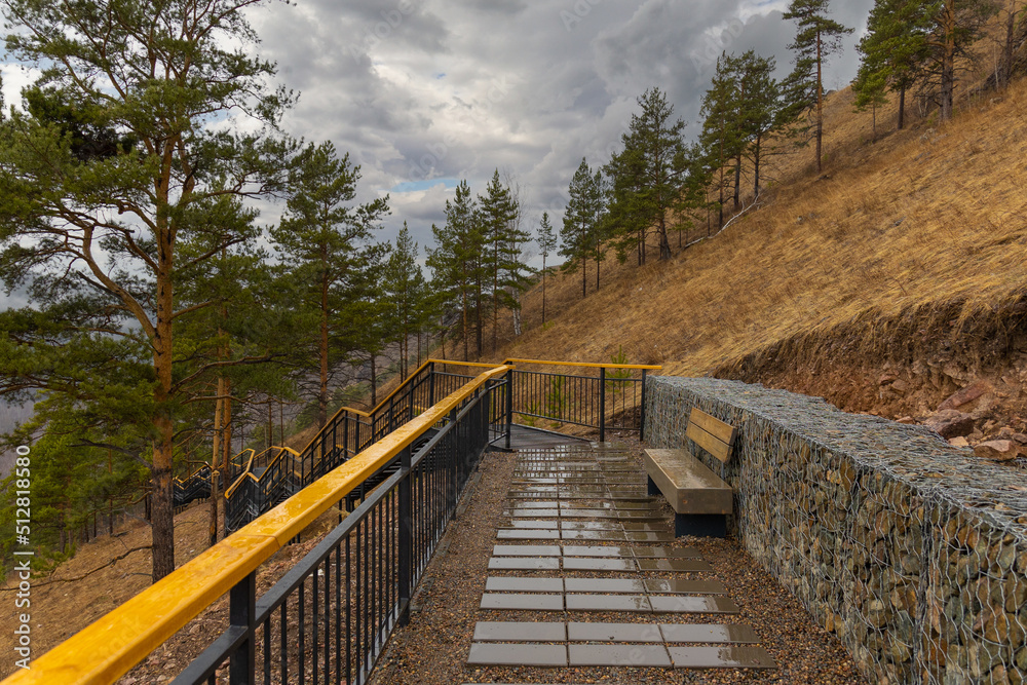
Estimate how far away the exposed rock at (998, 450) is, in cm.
311.8
